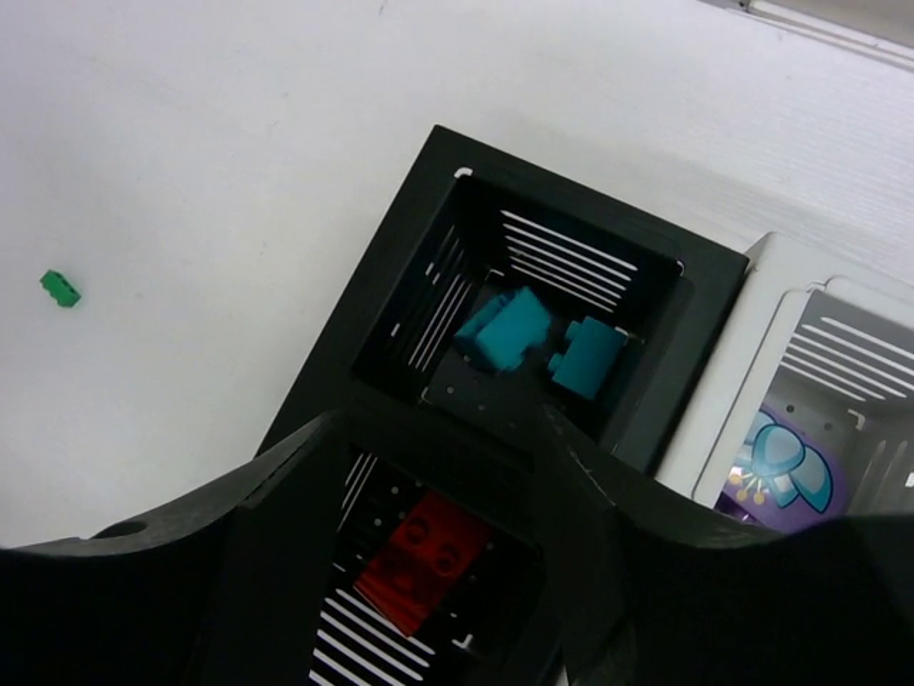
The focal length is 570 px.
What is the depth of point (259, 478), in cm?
9.7
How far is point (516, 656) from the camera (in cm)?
15.6
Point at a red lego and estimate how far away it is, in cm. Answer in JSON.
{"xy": [439, 539], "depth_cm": 22.9}
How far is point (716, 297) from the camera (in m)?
0.16
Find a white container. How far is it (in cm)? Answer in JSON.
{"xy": [817, 342], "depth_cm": 19.6}
